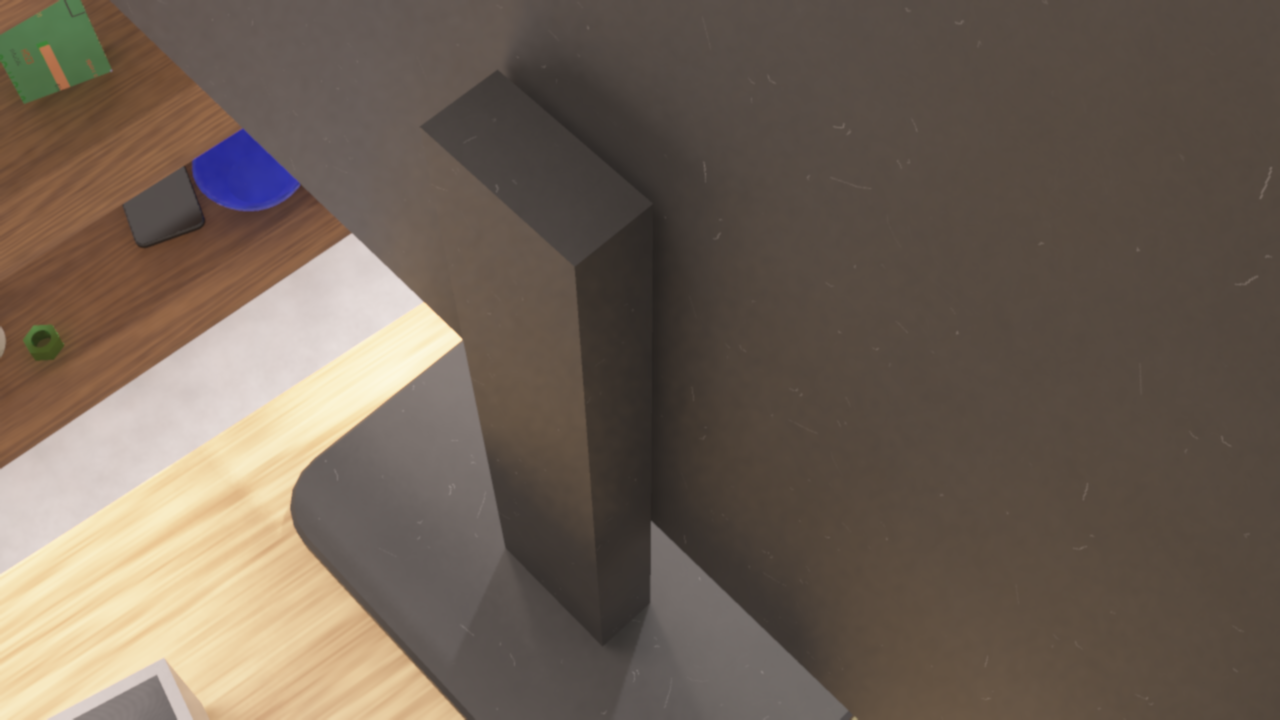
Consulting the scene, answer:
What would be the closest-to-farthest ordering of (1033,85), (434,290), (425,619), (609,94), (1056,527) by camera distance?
(1033,85) → (1056,527) → (609,94) → (434,290) → (425,619)

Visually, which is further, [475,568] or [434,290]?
[475,568]

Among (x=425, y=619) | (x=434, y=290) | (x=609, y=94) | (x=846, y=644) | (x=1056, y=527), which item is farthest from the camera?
(x=425, y=619)

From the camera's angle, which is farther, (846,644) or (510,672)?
(510,672)

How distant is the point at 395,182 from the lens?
0.527m

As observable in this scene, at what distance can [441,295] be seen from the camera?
1.872 ft

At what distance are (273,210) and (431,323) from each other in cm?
110.6

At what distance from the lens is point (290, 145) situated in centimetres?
59.5

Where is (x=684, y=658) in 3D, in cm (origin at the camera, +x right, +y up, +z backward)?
(1.7, -11.2, -60.7)

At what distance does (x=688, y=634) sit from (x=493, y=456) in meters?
0.117

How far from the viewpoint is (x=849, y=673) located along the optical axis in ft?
1.628

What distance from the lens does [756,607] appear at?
525mm

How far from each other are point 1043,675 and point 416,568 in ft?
0.981

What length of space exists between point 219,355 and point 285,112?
1.141 m

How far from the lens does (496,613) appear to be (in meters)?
0.616

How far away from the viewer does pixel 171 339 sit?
1.666 metres

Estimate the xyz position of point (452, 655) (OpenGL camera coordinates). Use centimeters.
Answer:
(-7.0, -11.1, -60.8)

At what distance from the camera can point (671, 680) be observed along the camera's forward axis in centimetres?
60.3

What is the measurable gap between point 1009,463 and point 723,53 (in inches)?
4.00

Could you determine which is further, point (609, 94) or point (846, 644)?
point (846, 644)

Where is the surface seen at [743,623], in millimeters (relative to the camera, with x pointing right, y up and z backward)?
(39, -99, -613)

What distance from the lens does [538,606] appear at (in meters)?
0.617

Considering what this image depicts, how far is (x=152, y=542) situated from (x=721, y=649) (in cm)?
22.8
